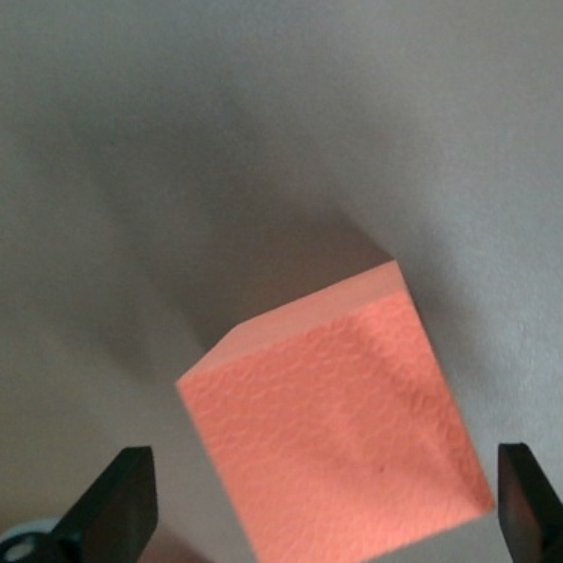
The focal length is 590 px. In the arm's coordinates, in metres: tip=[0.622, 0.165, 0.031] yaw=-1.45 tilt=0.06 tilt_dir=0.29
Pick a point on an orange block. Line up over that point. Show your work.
Orange block: pixel (340, 441)
Where the gripper would land: (327, 452)
Error right in the image ≈ 0.005 m
Error up in the image ≈ 0.017 m
Image right, in the arm's axes = (cos(yaw), sin(yaw)) = (cos(-1.45), sin(-1.45)) = (0.121, -0.993)
Image up, in the arm's axes = (-sin(yaw), cos(yaw)) = (0.993, 0.121)
Move = error right × image right + error up × image up = 0.005 × (0.121, -0.993) + 0.017 × (0.993, 0.121) = (0.017, -0.003) m
Goal = tip + move = (0.622, 0.165) + (0.017, -0.003) = (0.639, 0.162) m
Length of the move = √(0.017² + (-0.003)²) = 0.017 m
Lined up before the move (within 0.02 m)? 0.017 < 0.02, so yes
